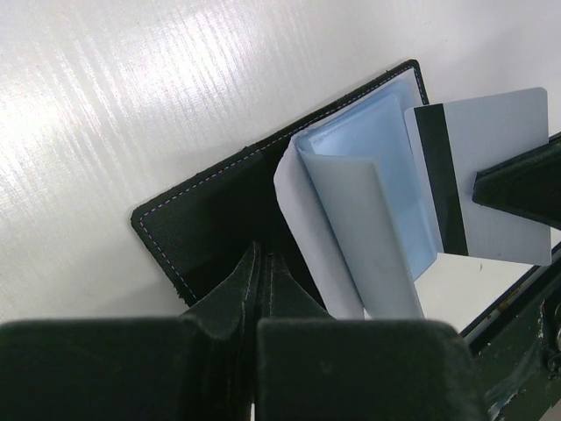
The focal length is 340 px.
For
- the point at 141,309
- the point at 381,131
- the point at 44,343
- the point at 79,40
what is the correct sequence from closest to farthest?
the point at 44,343 → the point at 79,40 → the point at 141,309 → the point at 381,131

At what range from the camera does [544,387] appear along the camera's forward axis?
302mm

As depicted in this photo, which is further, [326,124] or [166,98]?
[326,124]

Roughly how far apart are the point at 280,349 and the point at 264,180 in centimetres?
11.9

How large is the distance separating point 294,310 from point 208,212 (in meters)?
0.071

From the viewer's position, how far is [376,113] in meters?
0.157

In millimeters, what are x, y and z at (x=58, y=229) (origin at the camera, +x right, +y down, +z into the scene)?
(-78, 5, 118)

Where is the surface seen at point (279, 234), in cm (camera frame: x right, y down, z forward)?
(-0.2, 0.9, 15.3)

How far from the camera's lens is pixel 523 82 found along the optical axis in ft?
0.745

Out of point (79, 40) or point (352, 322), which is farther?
point (79, 40)

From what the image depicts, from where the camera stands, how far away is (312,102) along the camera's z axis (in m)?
0.156

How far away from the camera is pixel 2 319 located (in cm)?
11.4

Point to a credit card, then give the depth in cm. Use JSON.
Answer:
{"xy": [495, 149], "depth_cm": 14.2}

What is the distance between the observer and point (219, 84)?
0.136 meters

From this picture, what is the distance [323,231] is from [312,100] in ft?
0.196

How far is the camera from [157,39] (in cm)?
12.3

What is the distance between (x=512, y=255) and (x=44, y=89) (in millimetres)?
203

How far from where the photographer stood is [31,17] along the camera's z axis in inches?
4.18
